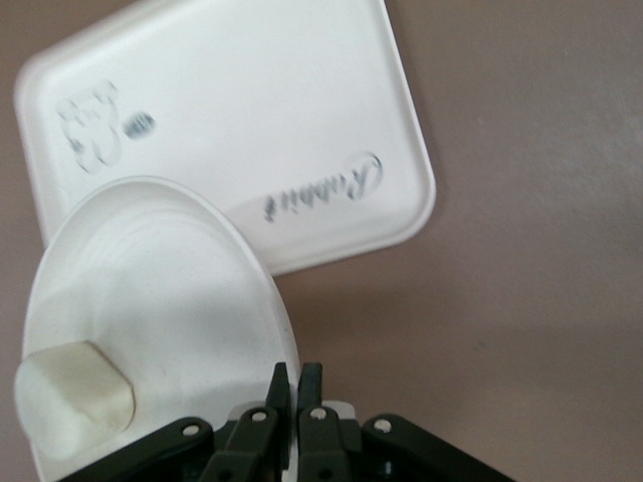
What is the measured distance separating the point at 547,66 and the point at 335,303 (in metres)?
0.195

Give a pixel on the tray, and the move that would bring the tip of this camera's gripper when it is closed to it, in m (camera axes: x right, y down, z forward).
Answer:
[241,110], offset (-0.048, -0.155, 0.115)

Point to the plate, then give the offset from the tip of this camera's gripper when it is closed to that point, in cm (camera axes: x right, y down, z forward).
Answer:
(162, 282), offset (-7.1, -4.0, 3.2)

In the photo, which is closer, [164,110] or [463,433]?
[463,433]

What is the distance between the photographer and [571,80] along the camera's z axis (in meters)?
0.224

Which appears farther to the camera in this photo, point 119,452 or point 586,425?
point 586,425

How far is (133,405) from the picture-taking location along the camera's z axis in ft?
0.672

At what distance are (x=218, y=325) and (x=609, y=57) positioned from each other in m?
0.259

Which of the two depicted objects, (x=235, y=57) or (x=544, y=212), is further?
(x=235, y=57)

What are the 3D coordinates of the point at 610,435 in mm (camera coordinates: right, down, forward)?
(163, 110, 220)

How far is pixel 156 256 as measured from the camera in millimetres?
195

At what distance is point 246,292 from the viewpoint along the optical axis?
0.177 m

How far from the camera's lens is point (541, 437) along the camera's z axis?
230 mm

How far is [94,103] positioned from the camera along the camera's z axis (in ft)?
1.034

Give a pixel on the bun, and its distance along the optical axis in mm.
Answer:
(75, 403), 186 mm

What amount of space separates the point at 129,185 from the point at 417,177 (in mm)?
165

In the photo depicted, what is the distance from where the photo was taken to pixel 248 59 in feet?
0.910

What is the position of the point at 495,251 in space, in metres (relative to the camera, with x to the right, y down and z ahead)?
(0.105, 0.005, 0.236)

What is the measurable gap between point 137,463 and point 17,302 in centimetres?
33.9

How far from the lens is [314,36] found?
264 millimetres
